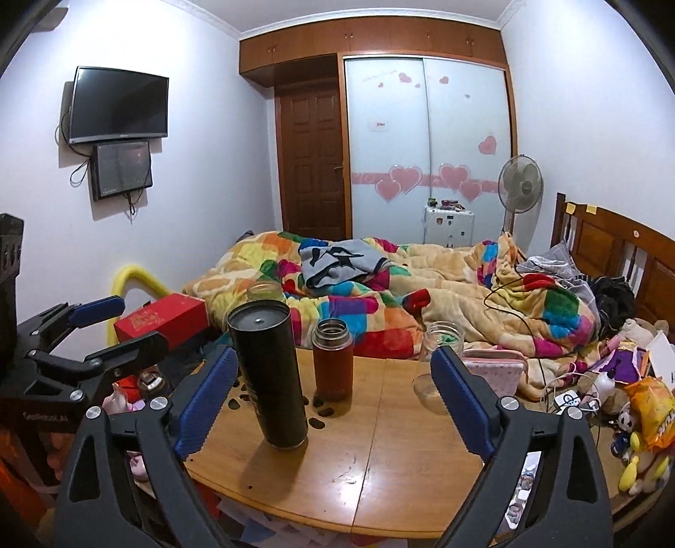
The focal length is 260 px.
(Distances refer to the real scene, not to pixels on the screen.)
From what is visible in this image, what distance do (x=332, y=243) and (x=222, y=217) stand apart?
135.9 centimetres

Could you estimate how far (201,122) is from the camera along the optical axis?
159.2cm

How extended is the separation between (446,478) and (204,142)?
2.299 meters

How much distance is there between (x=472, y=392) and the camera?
84mm

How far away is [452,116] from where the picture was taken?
1.734 meters

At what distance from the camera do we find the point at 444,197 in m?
2.049

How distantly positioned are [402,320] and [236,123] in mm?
2382

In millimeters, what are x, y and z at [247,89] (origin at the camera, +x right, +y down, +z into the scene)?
(-884, -1987, 2086)

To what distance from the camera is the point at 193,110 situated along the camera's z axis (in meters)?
1.459

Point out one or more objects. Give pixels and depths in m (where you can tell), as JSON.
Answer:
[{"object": "clear glass jar", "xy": [427, 350]}, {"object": "brown flask", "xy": [332, 359], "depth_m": 0.361}]

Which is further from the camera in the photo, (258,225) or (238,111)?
(258,225)

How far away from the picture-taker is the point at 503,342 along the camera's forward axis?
619mm

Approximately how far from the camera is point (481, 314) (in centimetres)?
67.5

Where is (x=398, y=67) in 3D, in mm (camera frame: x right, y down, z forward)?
(584, -1858, 1660)

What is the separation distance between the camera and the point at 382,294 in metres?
0.803

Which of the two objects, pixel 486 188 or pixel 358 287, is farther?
pixel 486 188

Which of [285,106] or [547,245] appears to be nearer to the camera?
[547,245]

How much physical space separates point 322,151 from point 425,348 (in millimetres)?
2804
